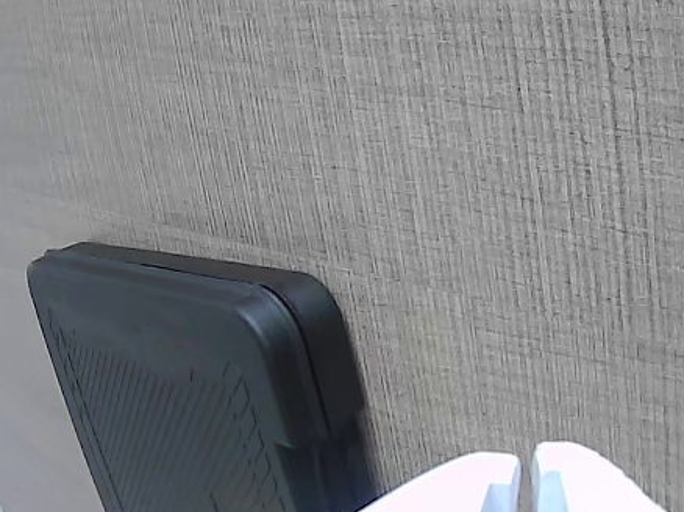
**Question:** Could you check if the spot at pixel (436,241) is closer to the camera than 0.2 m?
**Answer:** yep

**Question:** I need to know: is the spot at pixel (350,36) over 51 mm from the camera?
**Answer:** yep

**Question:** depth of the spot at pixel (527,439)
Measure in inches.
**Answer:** about 5.0 in

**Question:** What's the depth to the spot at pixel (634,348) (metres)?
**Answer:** about 0.107 m

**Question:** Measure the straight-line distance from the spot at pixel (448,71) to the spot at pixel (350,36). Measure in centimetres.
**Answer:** about 1.9 cm

